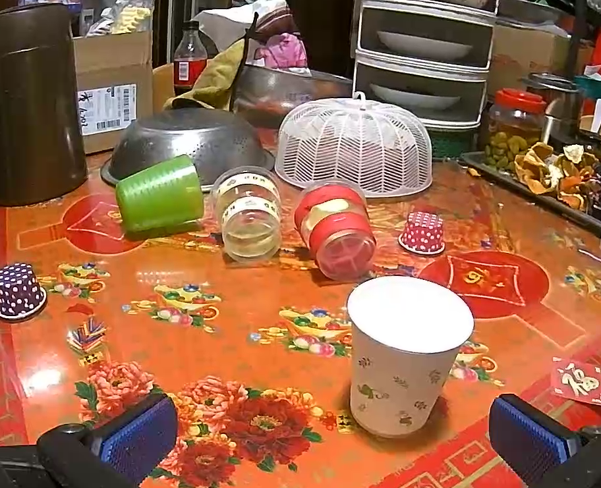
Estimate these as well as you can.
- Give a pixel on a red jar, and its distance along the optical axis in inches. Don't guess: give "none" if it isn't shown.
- (337, 232), 16.5 in
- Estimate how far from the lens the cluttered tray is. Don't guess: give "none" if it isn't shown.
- 26.1 in.
